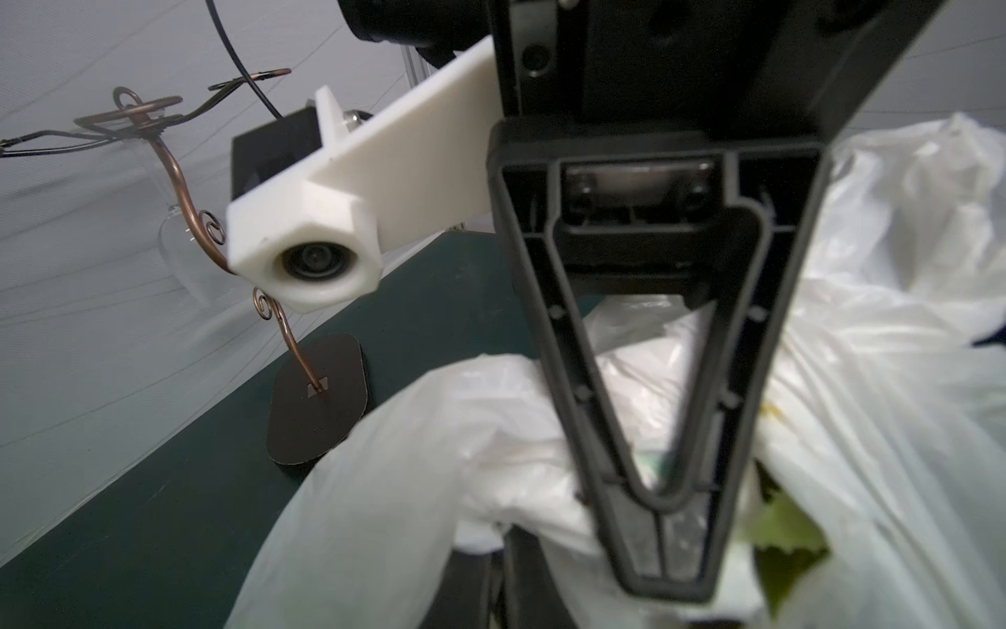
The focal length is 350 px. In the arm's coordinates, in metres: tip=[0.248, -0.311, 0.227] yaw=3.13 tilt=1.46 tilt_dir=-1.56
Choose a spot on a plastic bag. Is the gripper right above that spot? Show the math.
Plastic bag: pixel (882, 433)
Spot straight below the gripper: (497, 503)
Offset right in the picture ≈ 0.071 m
Offset up in the picture ≈ -0.015 m (as if seen from straight overhead; perspective puts the point's pixel above the landing spot)
Picture right, in the arm's axes = (cos(yaw), sin(yaw)) = (cos(3.13), sin(3.13)) = (-1.000, 0.012)
Picture up, in the arm's axes = (-sin(yaw), cos(yaw)) = (-0.012, -1.000)
Move = offset right × picture right + offset up × picture up = 0.071 × (-1.000, 0.012) + (-0.015) × (-0.012, -1.000) = (-0.071, 0.016) m
Target = tip + move = (0.248, -0.311) + (-0.071, 0.016) = (0.177, -0.295) m
Length of the move = √((-0.071)² + 0.016²) = 0.073 m
Lined up (within 0.02 m)? 0.073 ≥ 0.02, so no
